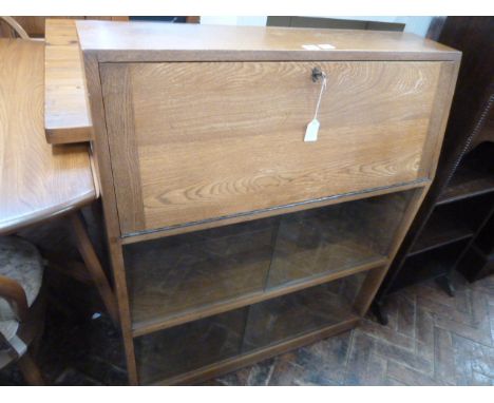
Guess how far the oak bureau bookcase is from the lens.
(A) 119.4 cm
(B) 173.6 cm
(A)
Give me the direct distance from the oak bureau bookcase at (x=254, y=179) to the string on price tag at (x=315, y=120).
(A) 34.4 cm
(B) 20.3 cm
(B)
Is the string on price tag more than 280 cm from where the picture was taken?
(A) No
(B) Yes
(A)
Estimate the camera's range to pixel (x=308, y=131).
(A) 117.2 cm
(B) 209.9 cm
(A)
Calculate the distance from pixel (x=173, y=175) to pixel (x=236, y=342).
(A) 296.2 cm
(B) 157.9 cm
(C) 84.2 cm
(C)
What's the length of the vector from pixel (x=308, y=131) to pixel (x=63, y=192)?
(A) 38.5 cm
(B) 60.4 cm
(B)
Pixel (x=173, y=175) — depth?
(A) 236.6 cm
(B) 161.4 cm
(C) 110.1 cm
(C)
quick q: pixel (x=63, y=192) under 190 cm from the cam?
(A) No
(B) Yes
(B)
